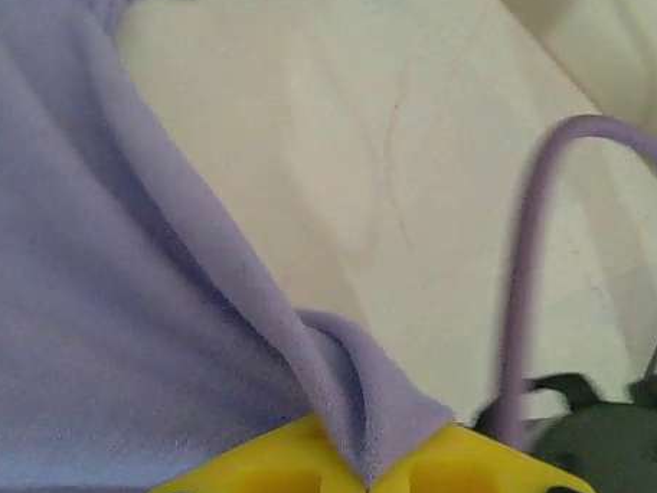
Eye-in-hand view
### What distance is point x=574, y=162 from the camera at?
About 535 mm.

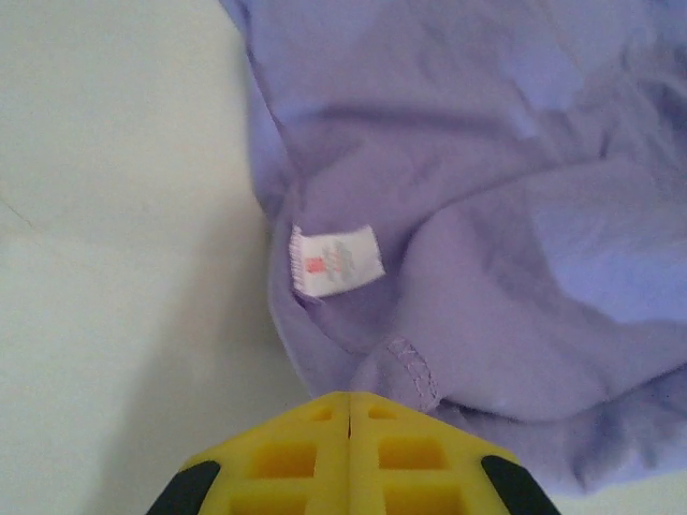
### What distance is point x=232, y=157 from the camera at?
About 235 mm.

